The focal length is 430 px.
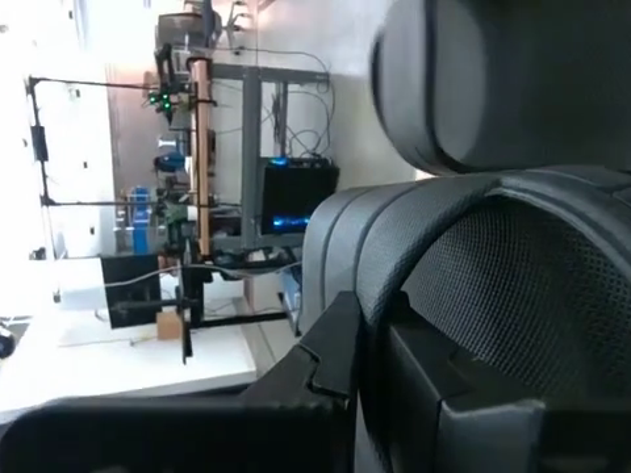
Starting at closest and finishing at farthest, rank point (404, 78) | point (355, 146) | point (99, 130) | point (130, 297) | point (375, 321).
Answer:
1. point (375, 321)
2. point (404, 78)
3. point (355, 146)
4. point (130, 297)
5. point (99, 130)

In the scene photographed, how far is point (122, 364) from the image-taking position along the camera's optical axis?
4756mm

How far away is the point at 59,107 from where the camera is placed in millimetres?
3688

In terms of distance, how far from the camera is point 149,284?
3.017m

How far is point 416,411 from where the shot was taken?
0.217 feet

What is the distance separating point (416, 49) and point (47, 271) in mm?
5123

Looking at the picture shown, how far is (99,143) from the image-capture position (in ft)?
12.665

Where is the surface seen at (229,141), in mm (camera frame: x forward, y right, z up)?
(3089, -612, 684)

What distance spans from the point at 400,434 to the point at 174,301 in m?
3.087

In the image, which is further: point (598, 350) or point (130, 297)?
point (130, 297)

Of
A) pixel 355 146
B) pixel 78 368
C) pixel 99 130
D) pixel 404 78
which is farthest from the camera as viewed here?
pixel 78 368

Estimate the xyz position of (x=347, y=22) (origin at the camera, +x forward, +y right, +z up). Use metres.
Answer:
(2.596, 0.200, 1.307)

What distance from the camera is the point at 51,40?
12.683 feet

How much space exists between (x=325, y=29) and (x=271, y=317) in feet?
7.480

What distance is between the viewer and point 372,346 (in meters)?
0.091

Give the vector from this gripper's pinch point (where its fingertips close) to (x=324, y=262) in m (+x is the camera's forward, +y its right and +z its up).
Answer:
(0.025, -0.012, 0.012)

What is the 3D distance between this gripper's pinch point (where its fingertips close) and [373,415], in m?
0.026

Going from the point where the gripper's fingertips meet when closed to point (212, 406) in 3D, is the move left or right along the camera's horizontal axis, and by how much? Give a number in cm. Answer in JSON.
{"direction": "left", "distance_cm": 2.3}

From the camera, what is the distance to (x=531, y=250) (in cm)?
10.8

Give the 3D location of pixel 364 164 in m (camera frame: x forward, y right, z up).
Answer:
(2.489, 0.292, 0.419)

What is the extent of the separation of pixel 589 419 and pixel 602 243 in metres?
0.070

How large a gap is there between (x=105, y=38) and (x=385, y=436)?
461.5 centimetres

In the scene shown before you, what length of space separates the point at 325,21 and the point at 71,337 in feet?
13.939

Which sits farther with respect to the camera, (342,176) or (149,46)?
(149,46)

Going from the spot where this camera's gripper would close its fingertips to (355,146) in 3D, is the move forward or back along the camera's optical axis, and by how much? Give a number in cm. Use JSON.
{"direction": "forward", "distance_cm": 247.2}

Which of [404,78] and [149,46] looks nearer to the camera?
[404,78]

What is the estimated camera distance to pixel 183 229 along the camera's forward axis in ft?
10.157
